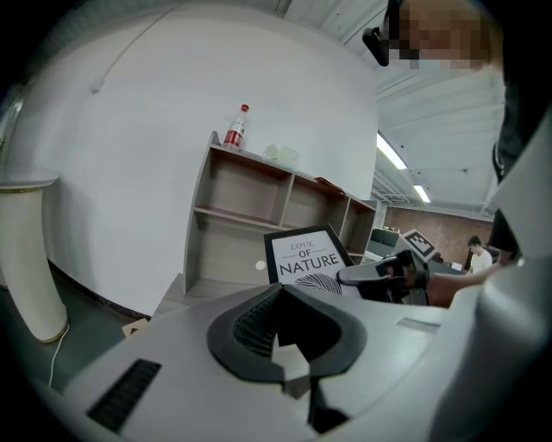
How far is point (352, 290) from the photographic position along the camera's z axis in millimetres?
168

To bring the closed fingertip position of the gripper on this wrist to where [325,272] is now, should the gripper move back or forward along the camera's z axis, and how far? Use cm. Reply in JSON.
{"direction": "forward", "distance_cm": 8.7}

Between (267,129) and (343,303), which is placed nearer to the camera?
(343,303)

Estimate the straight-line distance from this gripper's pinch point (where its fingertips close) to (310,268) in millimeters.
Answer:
107

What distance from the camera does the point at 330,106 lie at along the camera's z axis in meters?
0.61

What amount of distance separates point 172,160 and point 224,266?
53.5 centimetres

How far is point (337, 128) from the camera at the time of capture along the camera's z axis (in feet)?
2.14

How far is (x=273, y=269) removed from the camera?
0.682 feet

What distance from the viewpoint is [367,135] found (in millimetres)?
741

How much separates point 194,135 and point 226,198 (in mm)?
323

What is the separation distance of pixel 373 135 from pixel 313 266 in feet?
3.73

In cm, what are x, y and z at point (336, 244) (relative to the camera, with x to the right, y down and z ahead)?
(11.4, 4.7, 23.6)

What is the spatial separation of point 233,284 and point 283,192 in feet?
1.61

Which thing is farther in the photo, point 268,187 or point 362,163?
point 362,163

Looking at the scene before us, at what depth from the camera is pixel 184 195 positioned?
18.86 inches

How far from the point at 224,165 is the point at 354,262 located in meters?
0.88

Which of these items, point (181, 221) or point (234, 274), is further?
point (234, 274)

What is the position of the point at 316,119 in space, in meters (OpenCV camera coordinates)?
(0.220, -0.566, 0.605)

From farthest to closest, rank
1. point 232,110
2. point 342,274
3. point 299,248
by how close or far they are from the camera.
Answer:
point 232,110, point 299,248, point 342,274

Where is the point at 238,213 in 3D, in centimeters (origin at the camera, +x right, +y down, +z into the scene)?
(-16.7, -2.9, 54.0)

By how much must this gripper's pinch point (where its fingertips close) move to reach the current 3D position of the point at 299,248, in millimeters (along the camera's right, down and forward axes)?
(33, -2, 126)

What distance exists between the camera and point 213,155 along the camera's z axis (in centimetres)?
43.6

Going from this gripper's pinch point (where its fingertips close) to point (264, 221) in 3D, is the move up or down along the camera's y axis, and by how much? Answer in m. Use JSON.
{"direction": "up", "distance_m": 0.050}

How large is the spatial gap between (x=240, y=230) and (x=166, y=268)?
1.351 feet

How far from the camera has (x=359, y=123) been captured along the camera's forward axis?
70.1 centimetres

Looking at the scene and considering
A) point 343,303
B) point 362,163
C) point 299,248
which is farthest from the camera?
point 362,163

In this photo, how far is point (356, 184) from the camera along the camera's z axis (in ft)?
2.49
